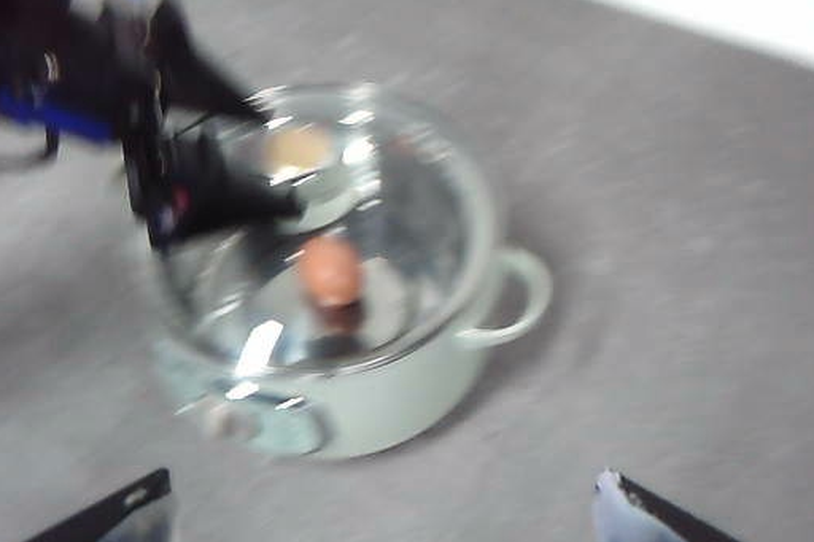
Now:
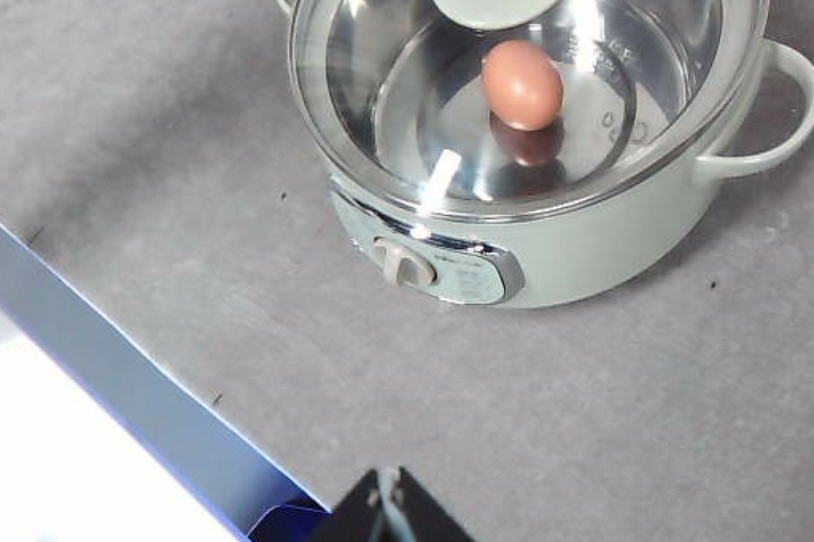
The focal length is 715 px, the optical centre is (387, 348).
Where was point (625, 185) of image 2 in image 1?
[411, 347]
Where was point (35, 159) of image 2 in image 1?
out of view
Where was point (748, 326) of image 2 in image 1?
[520, 469]
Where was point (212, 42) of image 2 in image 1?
[43, 227]
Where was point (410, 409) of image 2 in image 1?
out of view
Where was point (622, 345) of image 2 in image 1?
[422, 490]
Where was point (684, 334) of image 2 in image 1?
[472, 477]
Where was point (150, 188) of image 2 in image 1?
out of view
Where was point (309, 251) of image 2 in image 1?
[133, 415]
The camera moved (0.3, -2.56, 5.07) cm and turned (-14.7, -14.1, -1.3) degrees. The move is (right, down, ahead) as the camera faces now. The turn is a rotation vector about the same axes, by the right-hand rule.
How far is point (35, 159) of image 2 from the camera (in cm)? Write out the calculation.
Match in image 1: out of view, so can't triangulate
Depth ≈ 60.1 cm
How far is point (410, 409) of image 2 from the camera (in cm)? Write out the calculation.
Match in image 1: out of view, so can't triangulate
Depth ≈ 46.2 cm
